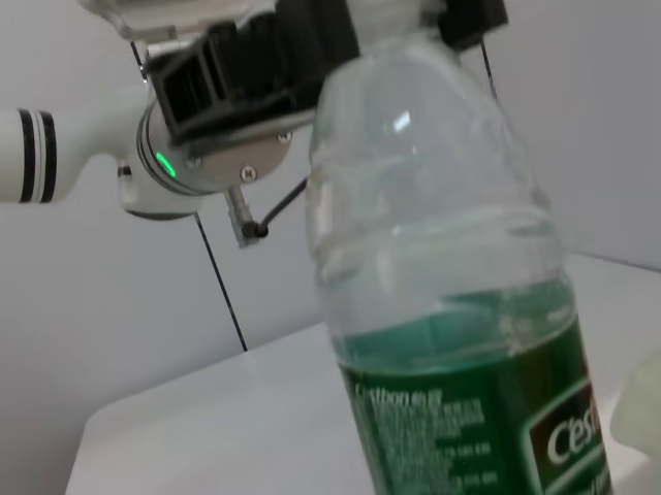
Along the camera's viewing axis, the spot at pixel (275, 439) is 0.52 m out.
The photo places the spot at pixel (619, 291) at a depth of 0.61 m.
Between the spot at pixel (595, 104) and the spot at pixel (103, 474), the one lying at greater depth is the spot at pixel (595, 104).
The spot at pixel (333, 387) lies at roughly 0.59 m from the camera.
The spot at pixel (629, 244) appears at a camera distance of 0.67 m.
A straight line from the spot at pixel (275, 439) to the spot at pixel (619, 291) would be 0.36 m long.
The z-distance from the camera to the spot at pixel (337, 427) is 0.51 m.
